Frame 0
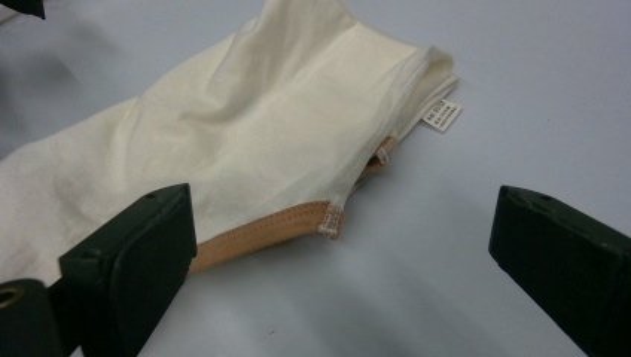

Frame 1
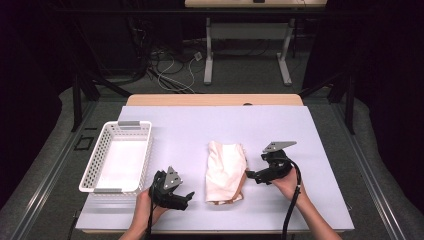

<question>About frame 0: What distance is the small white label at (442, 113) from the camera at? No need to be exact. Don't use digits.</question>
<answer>One hundred sixty-eight millimetres.</answer>
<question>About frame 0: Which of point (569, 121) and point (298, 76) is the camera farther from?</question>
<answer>Point (298, 76).</answer>
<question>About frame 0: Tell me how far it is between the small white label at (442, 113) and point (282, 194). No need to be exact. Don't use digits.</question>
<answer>Ninety-three millimetres.</answer>
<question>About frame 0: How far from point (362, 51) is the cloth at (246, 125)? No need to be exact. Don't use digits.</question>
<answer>Eighty-five millimetres.</answer>
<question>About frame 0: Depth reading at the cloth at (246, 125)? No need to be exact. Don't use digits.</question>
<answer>One hundred eighty-four millimetres.</answer>
